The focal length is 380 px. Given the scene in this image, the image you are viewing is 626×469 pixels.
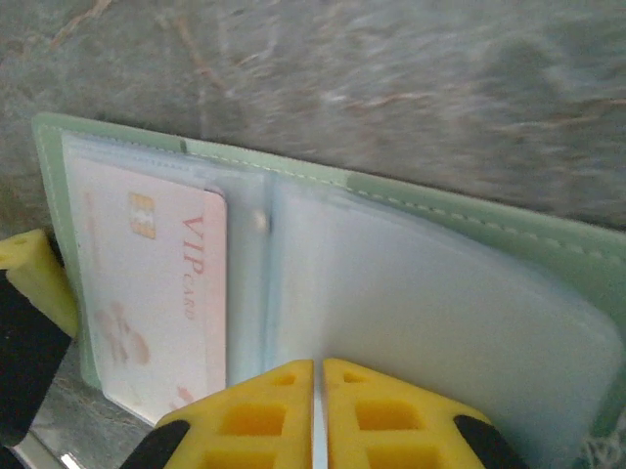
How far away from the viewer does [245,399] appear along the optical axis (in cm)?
7.2

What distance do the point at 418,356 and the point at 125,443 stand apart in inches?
5.87

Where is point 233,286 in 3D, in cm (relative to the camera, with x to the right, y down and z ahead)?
(-2.2, 1.5, 10.2)

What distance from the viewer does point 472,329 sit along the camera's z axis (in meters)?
0.074

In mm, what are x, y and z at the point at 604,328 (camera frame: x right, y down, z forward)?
(49, 16, 64)

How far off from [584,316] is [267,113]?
73 mm

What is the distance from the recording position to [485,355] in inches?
2.90

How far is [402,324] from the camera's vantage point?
0.081 metres

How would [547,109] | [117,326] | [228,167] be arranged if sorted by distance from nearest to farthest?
[547,109] → [228,167] → [117,326]

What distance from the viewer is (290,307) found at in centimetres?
9.5

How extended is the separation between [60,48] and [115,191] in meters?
0.046

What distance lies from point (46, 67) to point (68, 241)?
58mm

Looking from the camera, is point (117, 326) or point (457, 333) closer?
point (457, 333)

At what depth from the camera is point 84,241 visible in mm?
131

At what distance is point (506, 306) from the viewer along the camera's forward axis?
0.071m

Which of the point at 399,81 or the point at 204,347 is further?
the point at 204,347

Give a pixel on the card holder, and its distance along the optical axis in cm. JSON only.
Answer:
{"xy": [440, 203], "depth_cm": 7.2}

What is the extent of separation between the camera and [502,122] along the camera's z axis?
0.064 meters
